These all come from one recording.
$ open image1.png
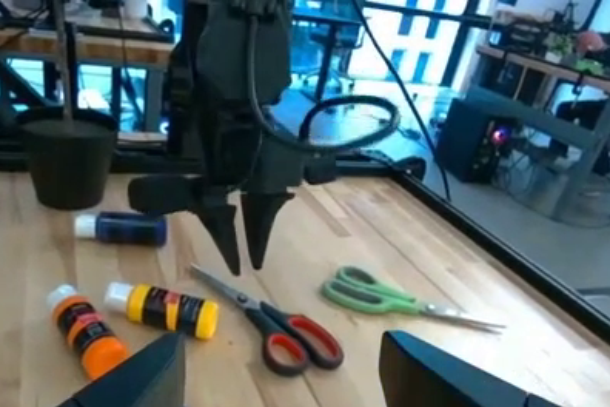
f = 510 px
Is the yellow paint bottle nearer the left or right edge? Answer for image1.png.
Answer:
Left.
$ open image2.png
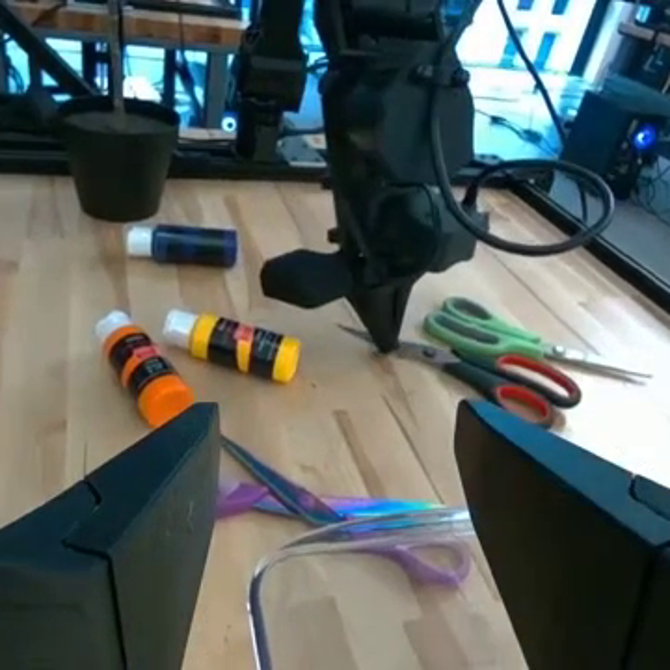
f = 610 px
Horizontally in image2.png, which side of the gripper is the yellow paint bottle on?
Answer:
Left.
